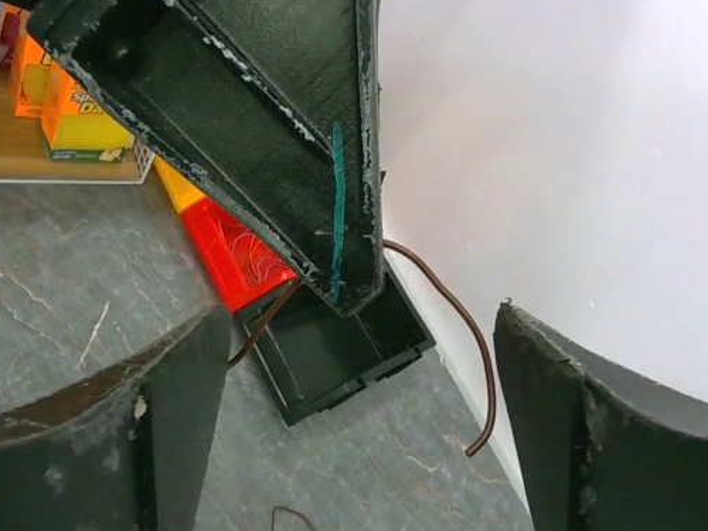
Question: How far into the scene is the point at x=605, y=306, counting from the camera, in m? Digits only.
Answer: 0.594

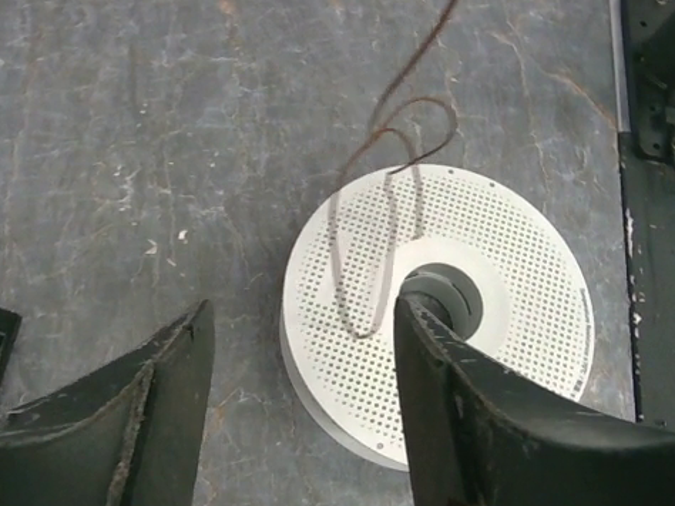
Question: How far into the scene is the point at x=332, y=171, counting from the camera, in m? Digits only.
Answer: 0.455

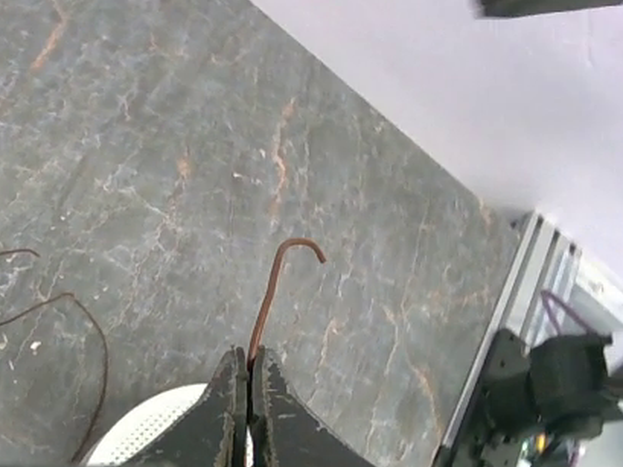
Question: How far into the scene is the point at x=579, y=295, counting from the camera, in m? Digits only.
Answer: 0.802

